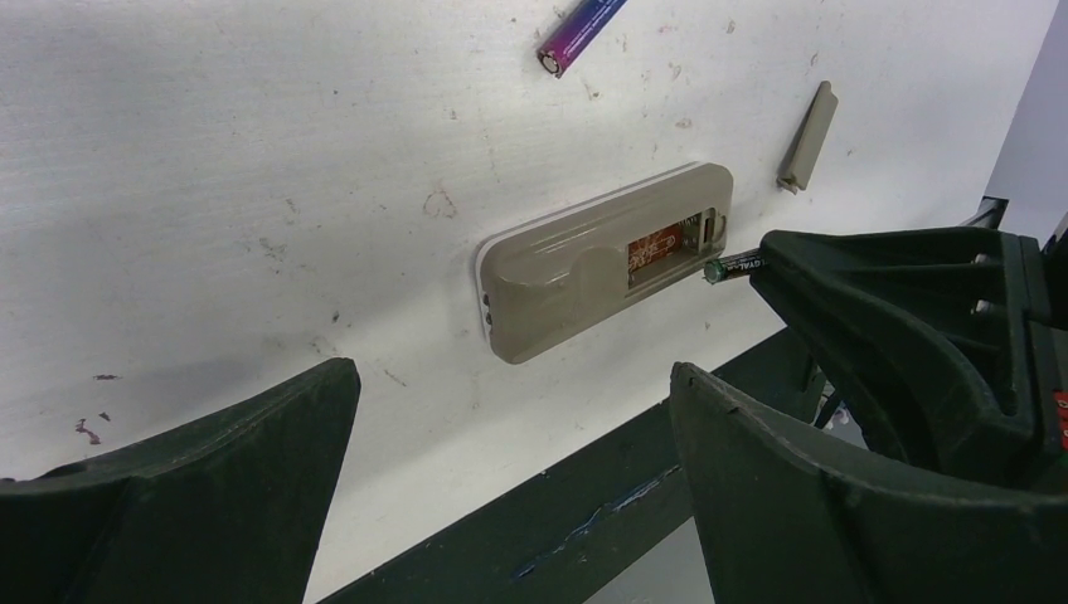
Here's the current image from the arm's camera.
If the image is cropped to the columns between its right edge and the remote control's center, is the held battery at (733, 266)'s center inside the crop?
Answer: yes
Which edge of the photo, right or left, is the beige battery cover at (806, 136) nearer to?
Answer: right
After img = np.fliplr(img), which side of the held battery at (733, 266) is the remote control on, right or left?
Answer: right
